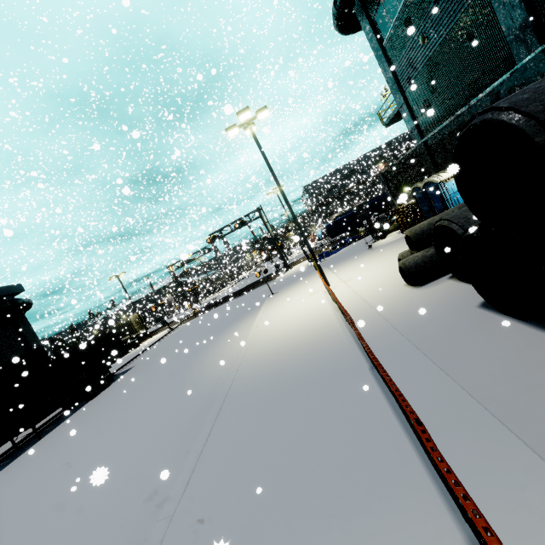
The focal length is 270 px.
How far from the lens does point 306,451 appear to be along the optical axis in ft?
14.4

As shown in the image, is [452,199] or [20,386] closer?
[452,199]

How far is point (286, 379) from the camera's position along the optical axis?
23.2ft

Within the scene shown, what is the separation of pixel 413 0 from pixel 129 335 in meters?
43.8

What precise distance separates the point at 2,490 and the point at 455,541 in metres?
15.4

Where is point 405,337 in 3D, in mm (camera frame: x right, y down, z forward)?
(3181, 1555, 6504)

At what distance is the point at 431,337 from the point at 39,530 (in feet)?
33.5

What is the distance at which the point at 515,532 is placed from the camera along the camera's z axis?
7.73ft

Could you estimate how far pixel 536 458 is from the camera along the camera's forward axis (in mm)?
2795

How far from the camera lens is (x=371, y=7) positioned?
50.1ft

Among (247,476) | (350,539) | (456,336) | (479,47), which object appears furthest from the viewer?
(479,47)

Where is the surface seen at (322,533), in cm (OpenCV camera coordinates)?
(57, 297, 311)

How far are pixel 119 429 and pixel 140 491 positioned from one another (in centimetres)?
539

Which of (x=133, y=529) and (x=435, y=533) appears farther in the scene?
(x=133, y=529)

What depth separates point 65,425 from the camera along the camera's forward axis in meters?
15.2

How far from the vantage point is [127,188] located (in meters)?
6.34

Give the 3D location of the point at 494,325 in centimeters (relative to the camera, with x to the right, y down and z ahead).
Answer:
(436, 105, 536)

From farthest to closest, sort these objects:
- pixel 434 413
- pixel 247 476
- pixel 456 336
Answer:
pixel 456 336 > pixel 247 476 > pixel 434 413

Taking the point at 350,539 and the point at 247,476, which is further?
the point at 247,476

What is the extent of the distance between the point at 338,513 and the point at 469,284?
22.3ft

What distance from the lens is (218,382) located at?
10.0 metres

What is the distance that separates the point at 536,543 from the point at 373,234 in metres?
23.9

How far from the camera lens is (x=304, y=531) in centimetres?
321
